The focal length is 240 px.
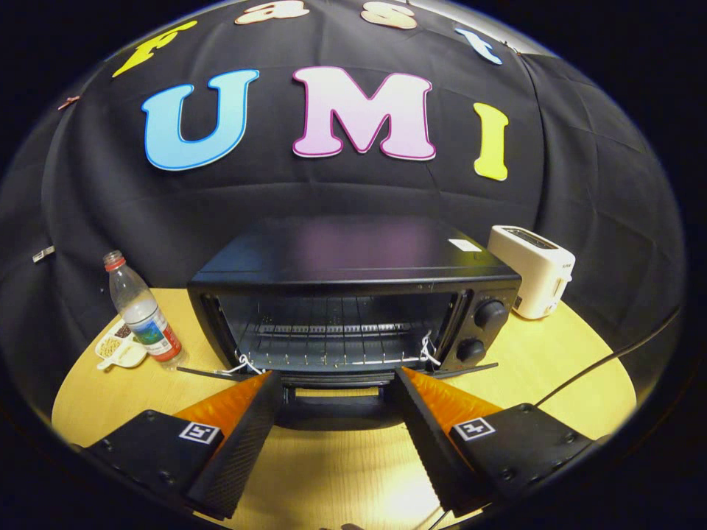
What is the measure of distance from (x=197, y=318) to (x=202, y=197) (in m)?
0.461

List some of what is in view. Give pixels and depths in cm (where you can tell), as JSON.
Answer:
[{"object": "water bottle", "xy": [141, 313]}, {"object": "white toaster", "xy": [533, 269], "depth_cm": 38.2}, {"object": "toaster oven", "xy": [351, 294]}, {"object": "wooden table", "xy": [561, 368]}]

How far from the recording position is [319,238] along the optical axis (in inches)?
11.01

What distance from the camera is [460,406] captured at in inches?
3.33

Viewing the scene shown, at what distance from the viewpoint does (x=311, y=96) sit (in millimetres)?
423

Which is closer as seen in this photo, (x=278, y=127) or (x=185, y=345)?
(x=185, y=345)

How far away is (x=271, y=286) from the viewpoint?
17.7 centimetres

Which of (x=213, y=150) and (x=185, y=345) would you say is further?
(x=213, y=150)

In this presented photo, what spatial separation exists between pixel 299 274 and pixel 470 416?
168mm

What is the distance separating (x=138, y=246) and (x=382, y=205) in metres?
0.744

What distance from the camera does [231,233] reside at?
55.2 centimetres

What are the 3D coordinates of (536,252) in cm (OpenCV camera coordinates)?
(37.2, -3.1, 37.1)

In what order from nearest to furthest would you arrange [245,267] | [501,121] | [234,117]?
1. [245,267]
2. [234,117]
3. [501,121]

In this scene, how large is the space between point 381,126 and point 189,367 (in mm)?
698

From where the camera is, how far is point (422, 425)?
0.079 m

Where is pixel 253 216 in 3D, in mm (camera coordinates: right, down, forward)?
(-247, -142, 544)

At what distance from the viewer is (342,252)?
23.8 centimetres

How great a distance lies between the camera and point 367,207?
59.4 cm
